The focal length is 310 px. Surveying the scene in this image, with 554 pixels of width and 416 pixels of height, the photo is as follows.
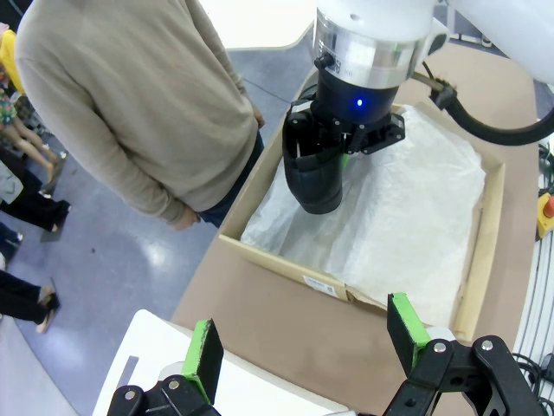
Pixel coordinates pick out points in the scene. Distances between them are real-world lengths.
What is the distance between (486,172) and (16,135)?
11.044 ft

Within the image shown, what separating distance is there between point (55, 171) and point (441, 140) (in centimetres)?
338.8

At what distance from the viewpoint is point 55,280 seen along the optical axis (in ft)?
6.97

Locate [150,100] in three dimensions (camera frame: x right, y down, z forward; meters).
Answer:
(-0.236, -0.208, 0.528)

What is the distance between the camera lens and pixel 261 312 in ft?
1.76

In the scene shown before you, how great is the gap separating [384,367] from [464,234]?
0.26m

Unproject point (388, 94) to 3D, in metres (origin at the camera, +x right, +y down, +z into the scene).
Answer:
(0.092, -0.099, 0.239)

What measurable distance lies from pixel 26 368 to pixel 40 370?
25.4 centimetres

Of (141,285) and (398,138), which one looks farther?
(141,285)

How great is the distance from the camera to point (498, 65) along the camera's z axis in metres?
0.62

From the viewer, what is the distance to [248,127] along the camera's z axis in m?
0.78

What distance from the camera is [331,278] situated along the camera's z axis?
1.306ft

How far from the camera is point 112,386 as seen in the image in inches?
15.94

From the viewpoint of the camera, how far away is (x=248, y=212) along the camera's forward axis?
538mm

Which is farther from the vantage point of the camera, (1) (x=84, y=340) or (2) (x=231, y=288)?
(1) (x=84, y=340)

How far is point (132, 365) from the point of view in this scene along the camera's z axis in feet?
1.50

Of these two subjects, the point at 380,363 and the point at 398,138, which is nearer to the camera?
the point at 398,138
